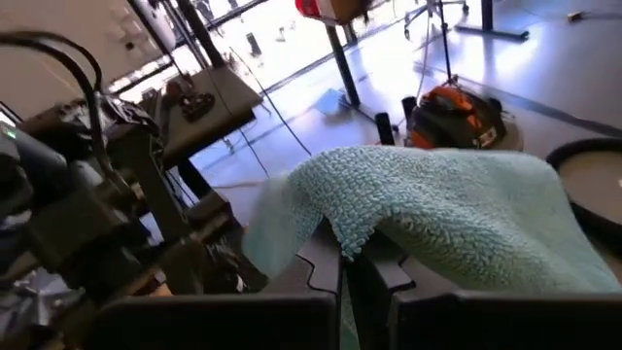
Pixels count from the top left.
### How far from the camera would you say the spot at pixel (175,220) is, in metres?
~0.251 metres.

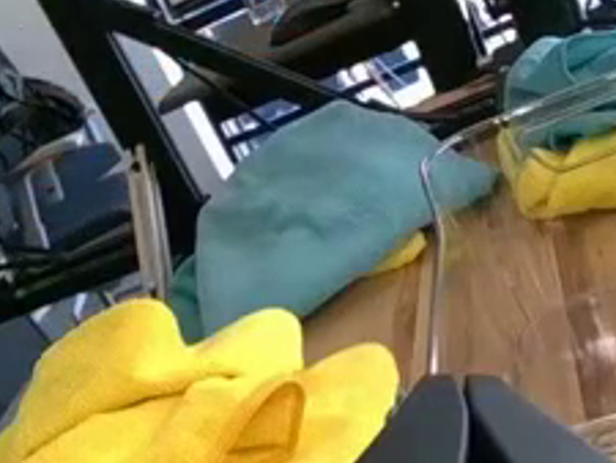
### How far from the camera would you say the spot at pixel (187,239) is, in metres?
~0.824 metres.

